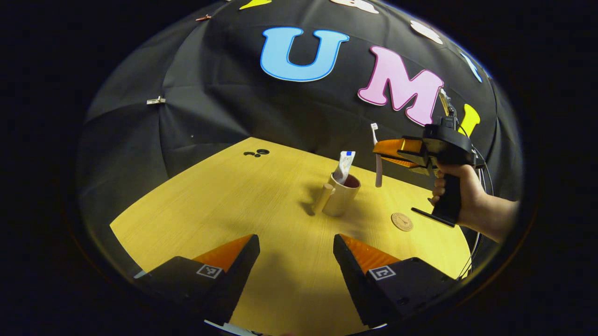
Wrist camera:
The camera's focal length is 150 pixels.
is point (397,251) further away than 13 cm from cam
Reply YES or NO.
YES
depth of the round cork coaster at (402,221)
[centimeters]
Close to 35.7 cm.
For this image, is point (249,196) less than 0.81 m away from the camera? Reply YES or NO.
YES
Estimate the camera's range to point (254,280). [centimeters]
Maybe 17.0 cm.
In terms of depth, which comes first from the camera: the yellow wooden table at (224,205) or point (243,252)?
Point (243,252) is nearer the lens.
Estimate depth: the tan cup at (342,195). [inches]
It's 12.5 in away.
